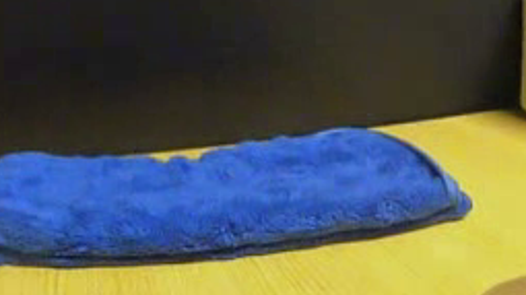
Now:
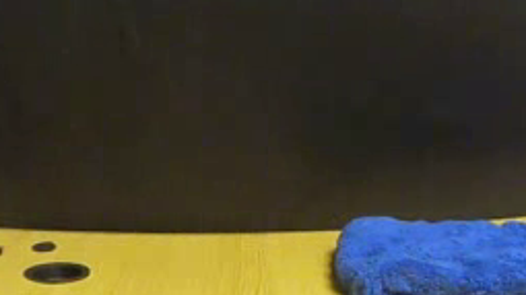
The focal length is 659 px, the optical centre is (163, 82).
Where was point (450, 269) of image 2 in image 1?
[50, 220]
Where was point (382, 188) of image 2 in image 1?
[54, 120]
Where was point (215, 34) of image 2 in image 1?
out of view
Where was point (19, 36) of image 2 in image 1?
out of view
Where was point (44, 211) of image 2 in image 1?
out of view
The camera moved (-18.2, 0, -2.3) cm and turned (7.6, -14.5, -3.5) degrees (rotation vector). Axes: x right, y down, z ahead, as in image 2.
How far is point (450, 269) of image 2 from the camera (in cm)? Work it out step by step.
Same point in image 1: (50, 220)
Lens distortion: too large to triangulate
Depth ≈ 42.7 cm
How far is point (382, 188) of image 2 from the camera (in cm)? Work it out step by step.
Same point in image 1: (54, 120)
Lens distortion: too large to triangulate
Depth ≈ 60.6 cm
